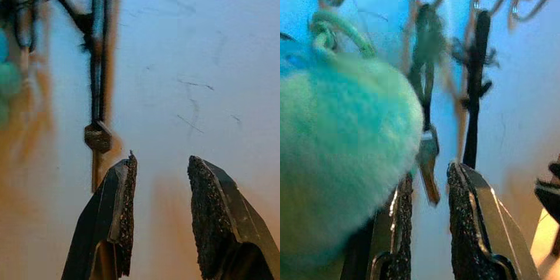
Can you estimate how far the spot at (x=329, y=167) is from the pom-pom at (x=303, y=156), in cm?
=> 0.7 cm
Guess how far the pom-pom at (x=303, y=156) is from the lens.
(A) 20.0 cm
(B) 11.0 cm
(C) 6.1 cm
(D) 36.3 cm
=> C
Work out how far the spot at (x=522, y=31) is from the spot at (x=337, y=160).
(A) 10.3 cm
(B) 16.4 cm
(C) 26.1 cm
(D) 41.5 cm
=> B
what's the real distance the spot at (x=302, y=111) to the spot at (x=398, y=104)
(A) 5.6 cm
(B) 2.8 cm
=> B
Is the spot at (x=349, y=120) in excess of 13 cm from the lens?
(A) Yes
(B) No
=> B
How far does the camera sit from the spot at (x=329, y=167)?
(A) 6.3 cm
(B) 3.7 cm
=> A
